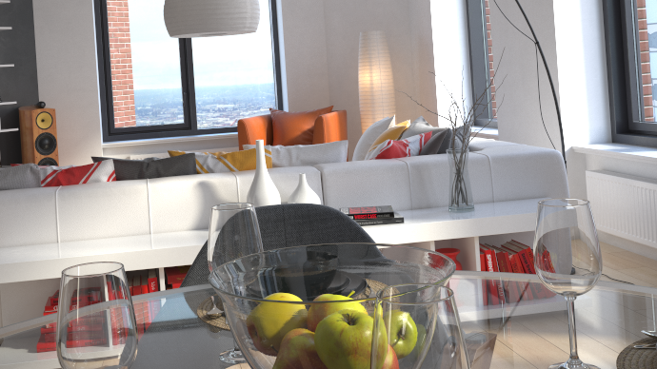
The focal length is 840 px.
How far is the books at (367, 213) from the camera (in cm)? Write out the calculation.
Edges: (341, 211), (392, 208)
Real size ≈ 23.1 cm
Size in the image = √((392 − 341)² + (211 − 208)²) = 51 px
Depth = focal length × real size ÷ size in the image = 840 × 23.1 ÷ 51 = 380.5 cm
